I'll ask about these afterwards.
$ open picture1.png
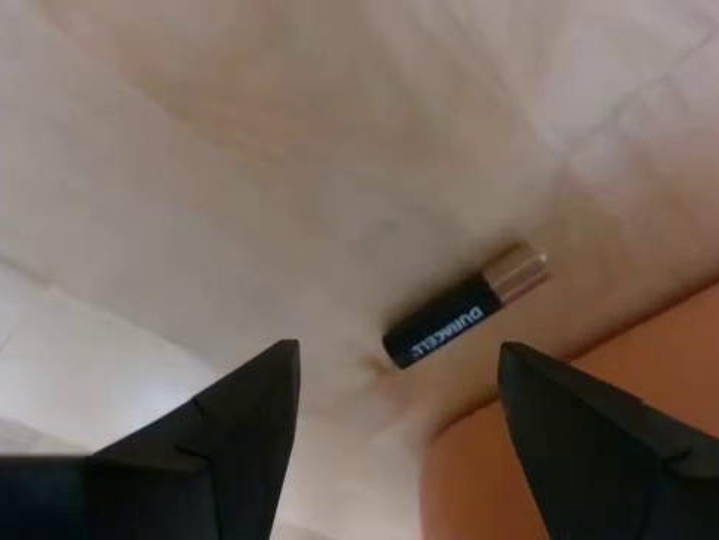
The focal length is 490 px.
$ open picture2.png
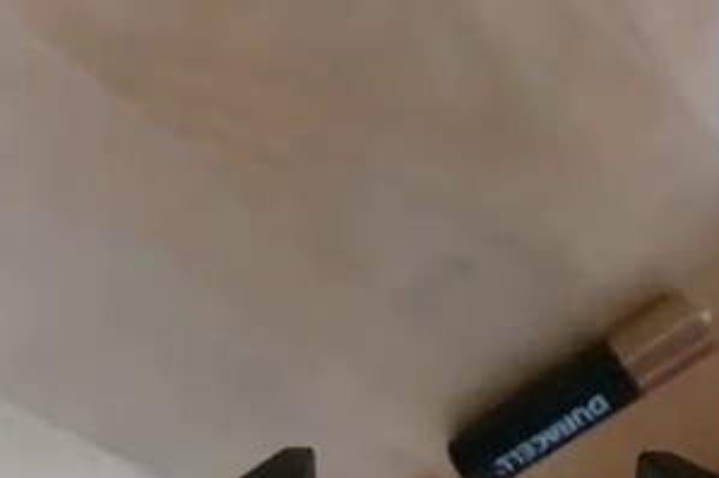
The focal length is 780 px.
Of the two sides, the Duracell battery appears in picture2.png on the right.
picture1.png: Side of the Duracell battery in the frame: right.
